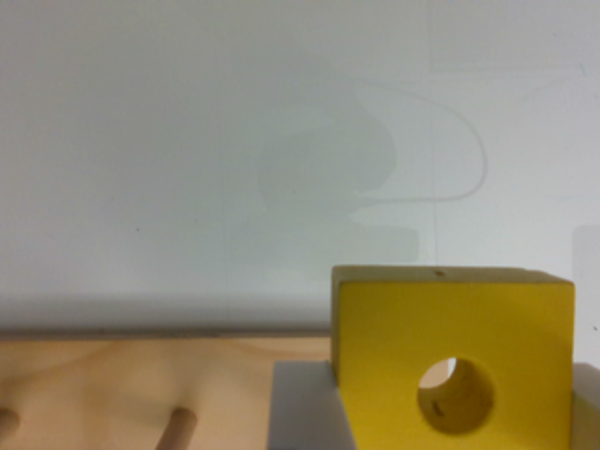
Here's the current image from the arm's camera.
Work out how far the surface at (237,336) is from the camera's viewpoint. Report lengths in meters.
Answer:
Roughly 0.306 m from the viewpoint.
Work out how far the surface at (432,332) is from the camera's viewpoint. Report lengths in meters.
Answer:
Roughly 0.121 m from the viewpoint.
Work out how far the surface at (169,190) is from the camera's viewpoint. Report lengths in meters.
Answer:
Roughly 0.316 m from the viewpoint.
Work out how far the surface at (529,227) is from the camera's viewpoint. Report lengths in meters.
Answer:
Roughly 0.320 m from the viewpoint.
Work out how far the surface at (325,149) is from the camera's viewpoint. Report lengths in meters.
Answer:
Roughly 0.317 m from the viewpoint.
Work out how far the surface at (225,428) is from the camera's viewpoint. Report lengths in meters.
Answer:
Roughly 0.307 m from the viewpoint.
